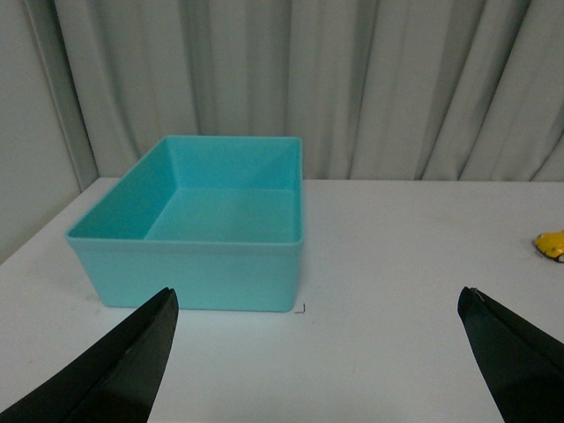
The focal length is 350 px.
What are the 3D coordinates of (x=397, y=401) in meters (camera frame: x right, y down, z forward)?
(0.111, 0.178, 0.337)

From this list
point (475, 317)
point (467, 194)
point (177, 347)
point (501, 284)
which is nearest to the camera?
point (475, 317)

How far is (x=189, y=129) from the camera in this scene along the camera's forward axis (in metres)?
0.611

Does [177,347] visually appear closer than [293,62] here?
Yes

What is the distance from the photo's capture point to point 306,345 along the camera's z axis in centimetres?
38.9

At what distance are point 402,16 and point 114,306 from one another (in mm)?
566

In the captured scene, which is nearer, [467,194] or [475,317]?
[475,317]

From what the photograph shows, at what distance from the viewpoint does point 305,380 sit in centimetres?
35.4

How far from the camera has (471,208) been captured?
660 mm

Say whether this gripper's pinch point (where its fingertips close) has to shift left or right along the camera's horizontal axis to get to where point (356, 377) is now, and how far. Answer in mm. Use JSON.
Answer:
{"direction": "right", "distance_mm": 67}

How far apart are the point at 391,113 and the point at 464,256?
26.4cm

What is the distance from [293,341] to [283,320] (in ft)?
0.103

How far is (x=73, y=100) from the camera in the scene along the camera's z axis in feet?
1.962

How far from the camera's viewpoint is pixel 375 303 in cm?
44.3

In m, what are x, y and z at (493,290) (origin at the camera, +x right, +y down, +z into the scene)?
(0.286, 0.100, 0.472)

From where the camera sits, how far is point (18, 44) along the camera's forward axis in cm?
49.4

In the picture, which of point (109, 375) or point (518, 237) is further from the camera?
point (518, 237)

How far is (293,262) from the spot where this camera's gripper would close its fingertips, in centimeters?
25.6

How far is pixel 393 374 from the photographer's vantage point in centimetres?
36.2

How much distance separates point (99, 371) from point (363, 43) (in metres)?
0.594

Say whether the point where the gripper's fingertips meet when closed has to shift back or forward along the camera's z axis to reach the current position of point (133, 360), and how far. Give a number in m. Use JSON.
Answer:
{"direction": "back", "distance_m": 0.026}

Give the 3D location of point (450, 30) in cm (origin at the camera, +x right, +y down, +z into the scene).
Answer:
(26.4, -29.0, 54.3)

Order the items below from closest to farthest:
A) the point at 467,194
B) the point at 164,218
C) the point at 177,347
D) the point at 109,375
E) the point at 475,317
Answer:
the point at 109,375, the point at 475,317, the point at 177,347, the point at 164,218, the point at 467,194

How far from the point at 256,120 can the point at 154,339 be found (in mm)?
574

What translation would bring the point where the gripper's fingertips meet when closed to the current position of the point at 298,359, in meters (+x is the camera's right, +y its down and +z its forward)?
(0.009, 0.131, 0.271)

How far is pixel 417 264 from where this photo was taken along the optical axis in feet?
1.687

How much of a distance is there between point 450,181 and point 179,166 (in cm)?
55.5
